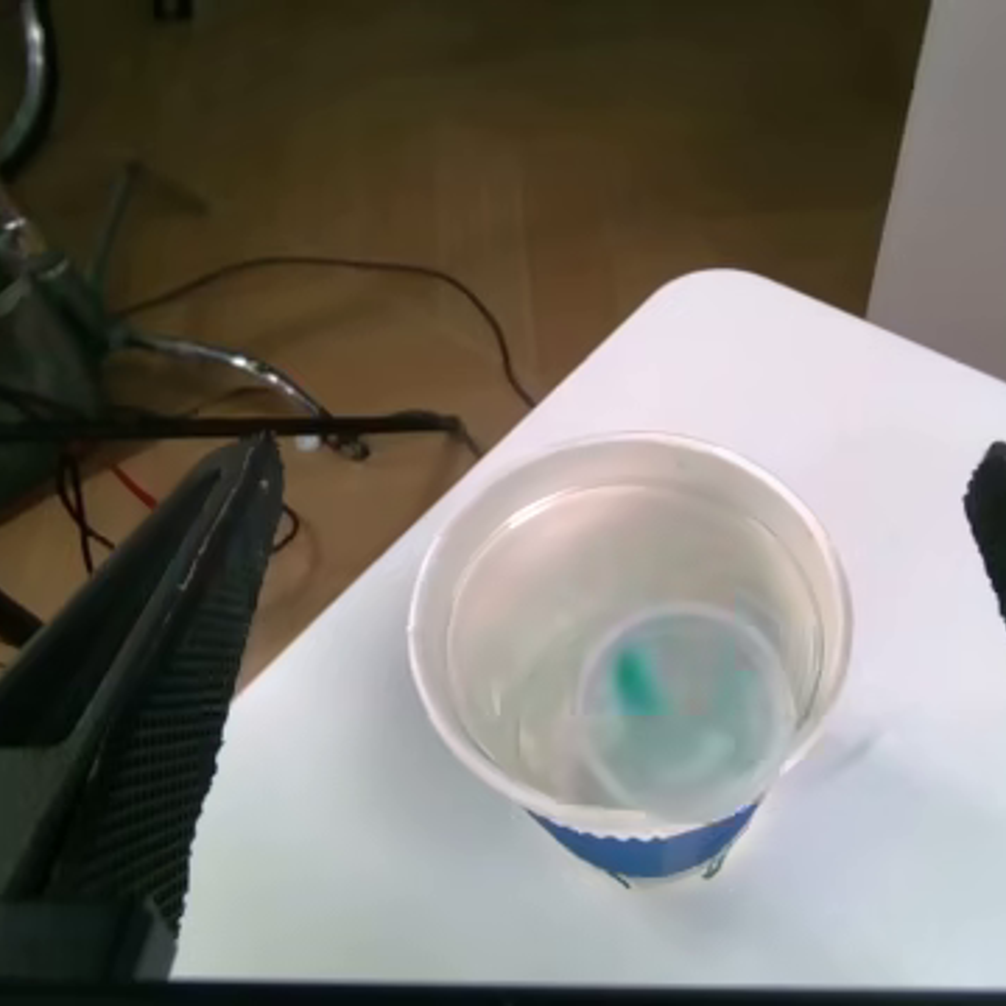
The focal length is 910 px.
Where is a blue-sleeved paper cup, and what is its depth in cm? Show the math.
Pixel: (632, 529)
Opposite edges: (464, 509), (797, 759)
Size in pixels = √((797 - 464)² + (759 - 509)²) = 416 px
True size ≈ 7.5 cm
Depth = focal length × true size / size in pixels = 910 × 7.5 / 416 = 16.4 cm
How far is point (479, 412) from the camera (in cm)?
131.9
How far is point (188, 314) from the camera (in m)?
1.545
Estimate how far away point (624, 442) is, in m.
0.179
